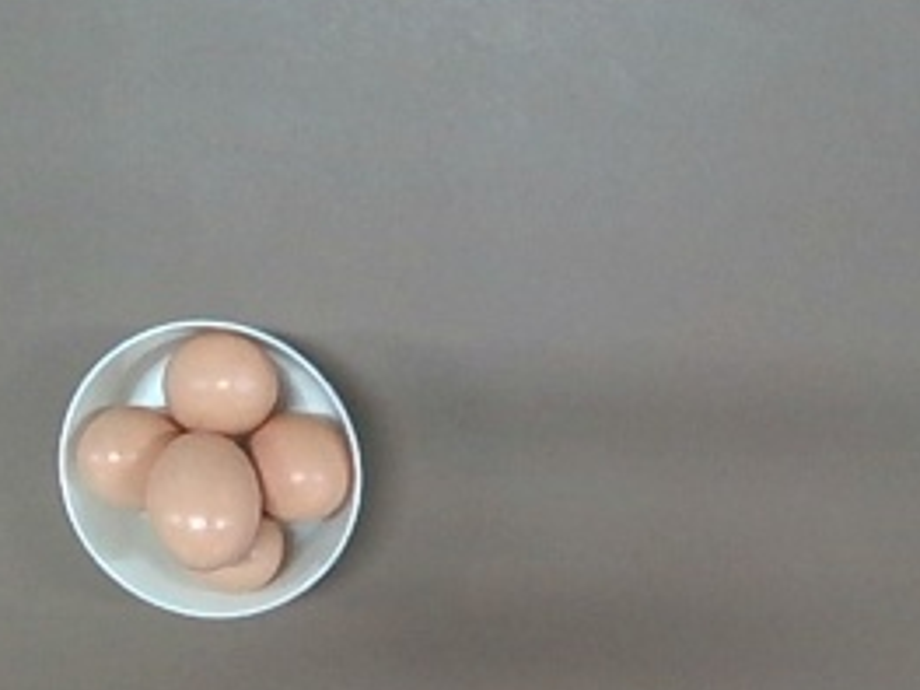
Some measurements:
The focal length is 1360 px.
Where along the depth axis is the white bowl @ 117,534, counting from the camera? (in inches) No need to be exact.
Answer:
22 in
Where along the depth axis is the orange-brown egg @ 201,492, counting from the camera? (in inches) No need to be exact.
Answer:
20 in
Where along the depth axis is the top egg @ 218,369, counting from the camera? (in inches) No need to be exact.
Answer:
20 in
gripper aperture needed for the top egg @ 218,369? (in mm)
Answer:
44 mm
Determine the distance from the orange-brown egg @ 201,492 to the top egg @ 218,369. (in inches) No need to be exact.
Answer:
2 in
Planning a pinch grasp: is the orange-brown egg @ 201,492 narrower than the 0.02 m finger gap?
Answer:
no
